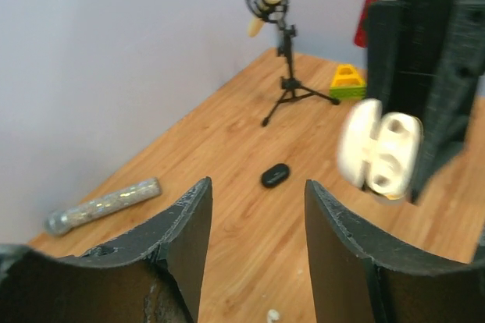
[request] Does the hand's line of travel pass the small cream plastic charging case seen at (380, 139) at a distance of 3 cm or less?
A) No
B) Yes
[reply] A) No
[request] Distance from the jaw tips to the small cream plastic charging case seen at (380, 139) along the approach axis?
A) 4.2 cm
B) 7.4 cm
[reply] A) 4.2 cm
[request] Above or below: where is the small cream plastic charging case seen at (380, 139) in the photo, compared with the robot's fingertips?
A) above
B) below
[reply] A) above
